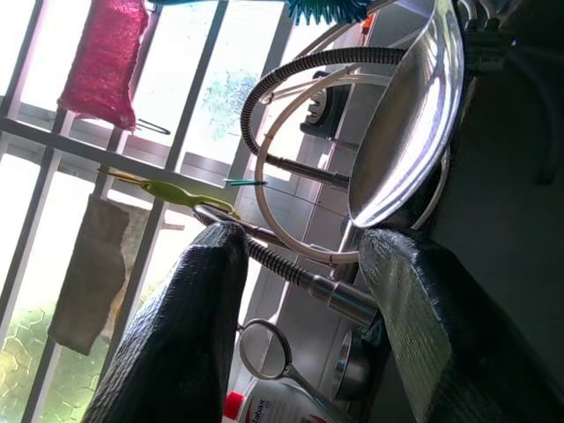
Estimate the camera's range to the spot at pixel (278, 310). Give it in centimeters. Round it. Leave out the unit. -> 50
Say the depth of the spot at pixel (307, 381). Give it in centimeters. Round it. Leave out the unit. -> 47
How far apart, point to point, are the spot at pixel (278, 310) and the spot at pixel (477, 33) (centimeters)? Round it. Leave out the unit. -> 40
